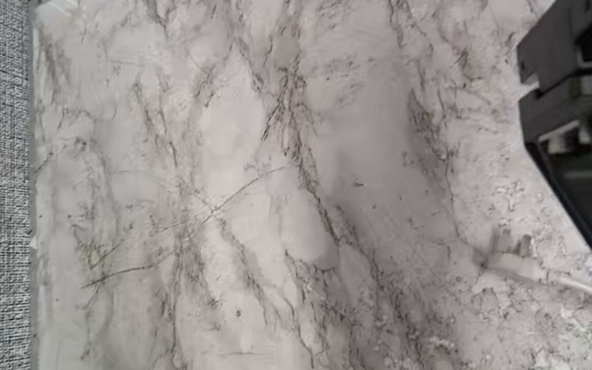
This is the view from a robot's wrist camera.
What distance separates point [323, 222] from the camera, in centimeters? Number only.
41.3
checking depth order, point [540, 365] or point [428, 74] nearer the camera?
point [540, 365]
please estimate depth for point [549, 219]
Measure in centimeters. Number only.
34.5
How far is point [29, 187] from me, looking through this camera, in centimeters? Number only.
58.4
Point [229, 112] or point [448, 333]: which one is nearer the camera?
point [448, 333]
